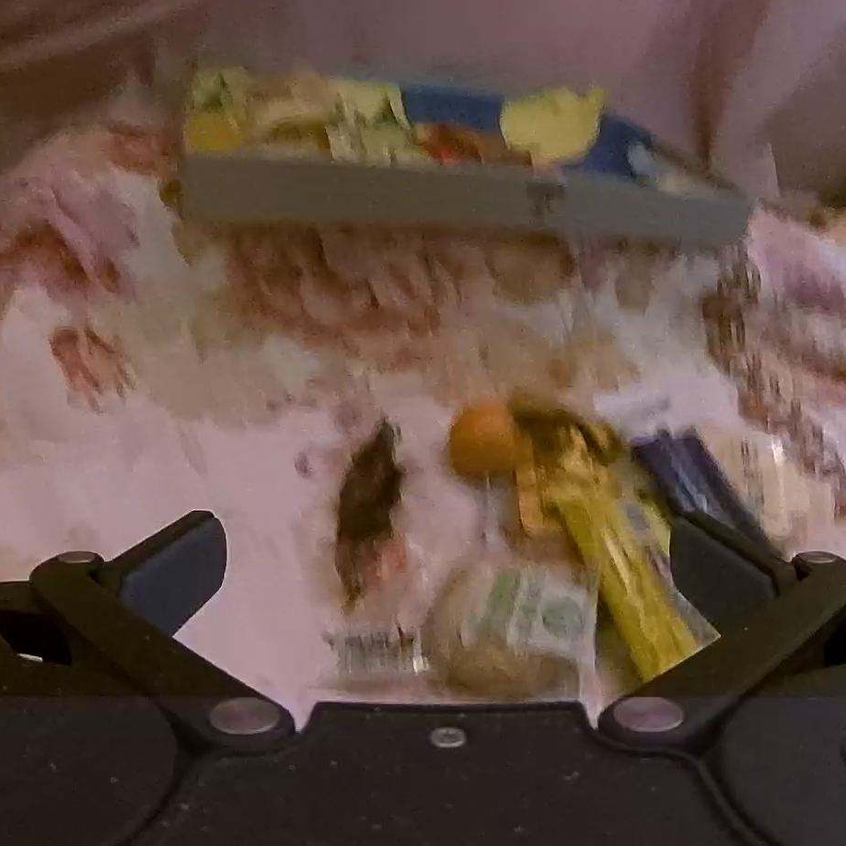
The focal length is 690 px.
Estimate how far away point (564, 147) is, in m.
0.546
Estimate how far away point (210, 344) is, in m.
0.333
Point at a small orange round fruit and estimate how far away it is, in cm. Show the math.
Position in the image: (483, 434)
Edge pixels: (483, 403), (483, 479)
Span in pixels = 479 - 403 = 76 px
Physical span: about 3.4 cm
Depth = focal length * physical span / span in pixels = 690 * 3.4 / 76 = 30.9 cm
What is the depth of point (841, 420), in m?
0.404
